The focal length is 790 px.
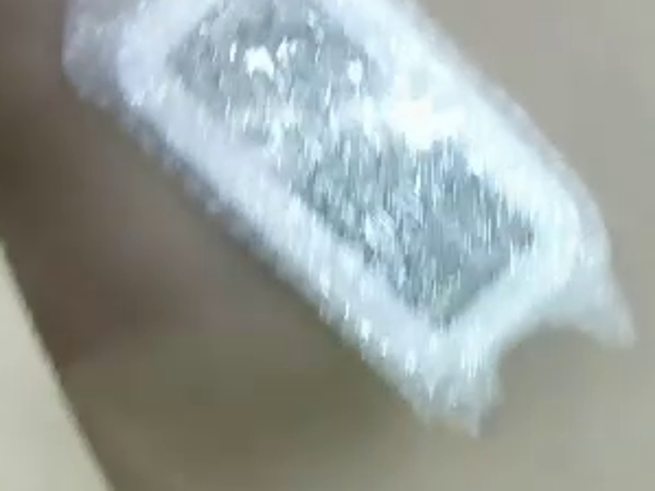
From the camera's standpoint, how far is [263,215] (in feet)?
0.798

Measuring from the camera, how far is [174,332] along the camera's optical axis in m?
0.300

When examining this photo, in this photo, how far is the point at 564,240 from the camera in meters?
0.244

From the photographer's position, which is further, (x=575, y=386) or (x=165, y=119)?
(x=575, y=386)

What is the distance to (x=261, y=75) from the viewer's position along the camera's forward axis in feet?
0.786

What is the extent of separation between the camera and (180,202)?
294 millimetres

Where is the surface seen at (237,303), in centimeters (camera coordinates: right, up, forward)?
(-3.5, -2.2, 30.2)

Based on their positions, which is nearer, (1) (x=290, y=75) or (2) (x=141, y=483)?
(1) (x=290, y=75)

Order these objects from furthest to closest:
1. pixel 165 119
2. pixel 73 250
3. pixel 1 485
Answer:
1. pixel 73 250
2. pixel 165 119
3. pixel 1 485

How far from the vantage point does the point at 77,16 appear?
0.278 m

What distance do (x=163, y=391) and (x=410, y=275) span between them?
0.113 m

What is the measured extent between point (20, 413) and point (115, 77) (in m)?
0.107

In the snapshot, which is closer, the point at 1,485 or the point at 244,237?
the point at 1,485

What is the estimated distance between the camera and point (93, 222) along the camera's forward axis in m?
0.290

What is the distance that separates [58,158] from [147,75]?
7.0 cm

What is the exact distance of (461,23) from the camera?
29.8cm

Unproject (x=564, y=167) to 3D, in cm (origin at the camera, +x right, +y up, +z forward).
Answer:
(9.6, 3.3, 31.3)

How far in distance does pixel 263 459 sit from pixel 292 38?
0.167 m

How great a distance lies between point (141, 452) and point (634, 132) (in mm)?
242

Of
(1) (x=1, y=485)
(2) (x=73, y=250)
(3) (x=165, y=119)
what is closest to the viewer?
(1) (x=1, y=485)

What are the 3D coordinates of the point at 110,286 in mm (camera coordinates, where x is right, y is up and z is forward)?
(-83, -14, 294)

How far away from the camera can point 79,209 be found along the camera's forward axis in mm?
289
